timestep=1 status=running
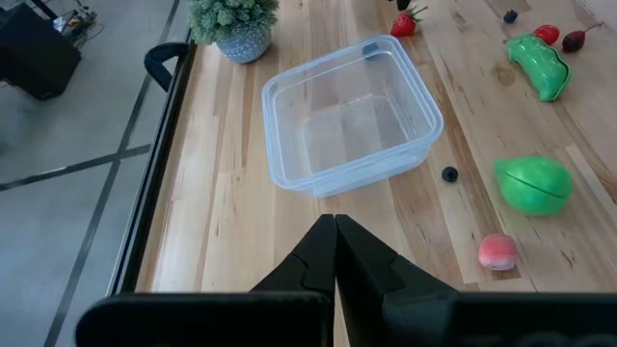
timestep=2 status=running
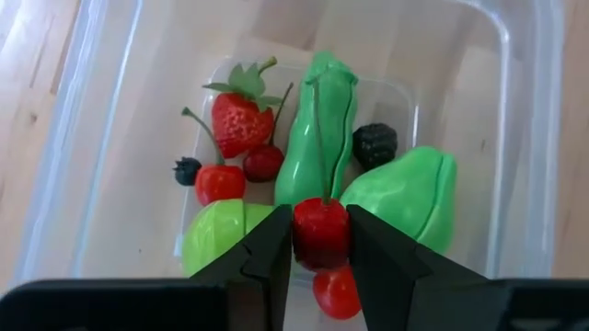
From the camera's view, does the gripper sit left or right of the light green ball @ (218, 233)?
right

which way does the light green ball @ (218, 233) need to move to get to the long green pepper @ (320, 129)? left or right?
right

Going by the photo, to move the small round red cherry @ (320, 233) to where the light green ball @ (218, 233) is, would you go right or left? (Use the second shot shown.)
left

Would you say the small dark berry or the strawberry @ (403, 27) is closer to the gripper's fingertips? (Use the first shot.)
the small dark berry

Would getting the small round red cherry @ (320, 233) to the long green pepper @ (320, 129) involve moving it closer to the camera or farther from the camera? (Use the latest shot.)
farther

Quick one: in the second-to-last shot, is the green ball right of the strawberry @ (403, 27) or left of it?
right

